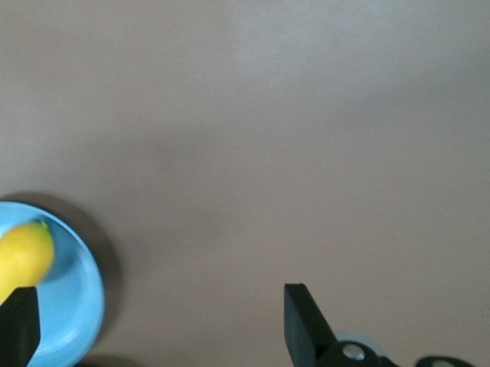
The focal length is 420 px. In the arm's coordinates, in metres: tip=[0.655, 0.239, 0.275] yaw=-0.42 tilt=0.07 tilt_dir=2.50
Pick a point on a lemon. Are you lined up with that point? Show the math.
Lemon: at (18, 260)
Going straight down, the gripper lands at: (195, 170)
Gap right in the picture ≈ -0.172 m
Gap up in the picture ≈ -0.081 m
Picture right, in the arm's axes = (cos(yaw), sin(yaw)) = (cos(-0.42), sin(-0.42)) = (0.913, -0.408)
Picture up, in the arm's axes = (-sin(yaw), cos(yaw)) = (0.408, 0.913)
Move = gap right · picture right + gap up · picture up = -0.172 · (0.913, -0.408) + (-0.081) · (0.408, 0.913) = (-0.190, -0.004) m
Goal = tip + move = (0.655, 0.239) + (-0.190, -0.004) = (0.465, 0.235) m
Length of the move = √((-0.190)² + (-0.004)²) = 0.190 m
Lined up (within 0.02 m)? 0.190 ≥ 0.02, so no
